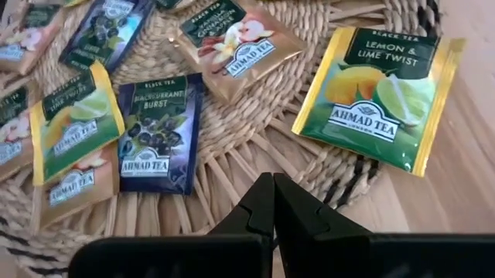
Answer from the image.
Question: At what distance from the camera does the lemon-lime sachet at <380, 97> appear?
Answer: about 5.0 in

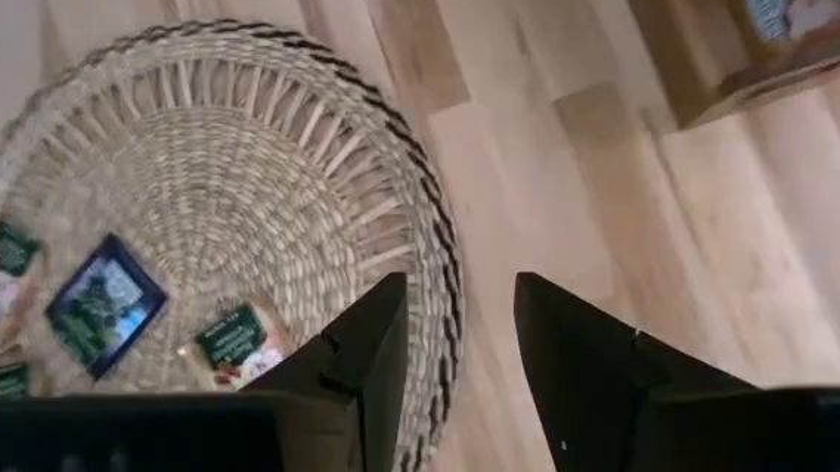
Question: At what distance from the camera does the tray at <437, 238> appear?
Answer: about 11.1 in

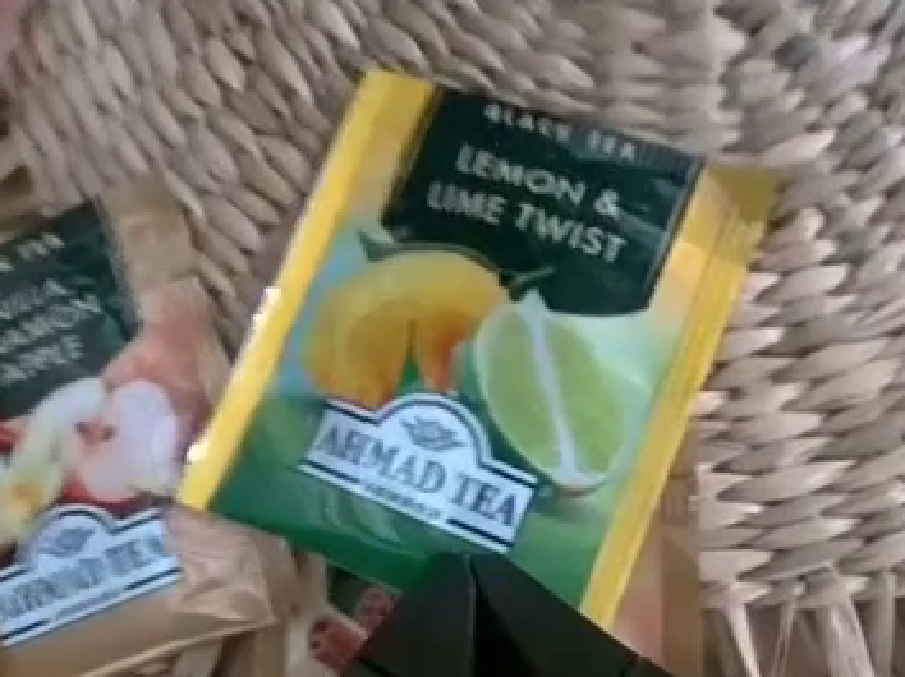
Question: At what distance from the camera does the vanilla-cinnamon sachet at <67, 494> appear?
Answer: about 5.2 in

